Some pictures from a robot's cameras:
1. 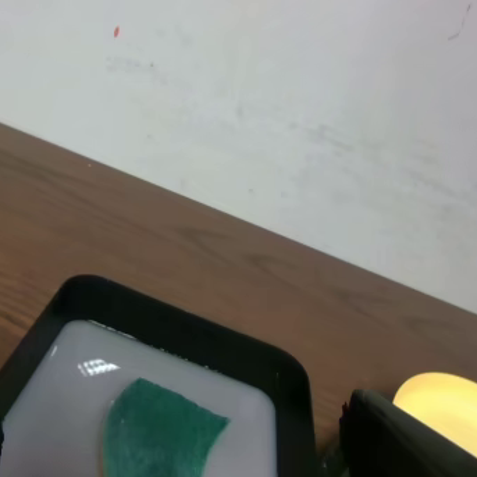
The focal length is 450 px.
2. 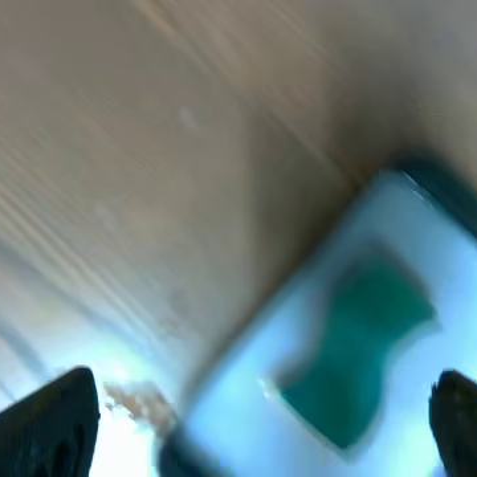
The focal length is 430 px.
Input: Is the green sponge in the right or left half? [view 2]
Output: right
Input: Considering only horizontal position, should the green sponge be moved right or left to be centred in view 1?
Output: right
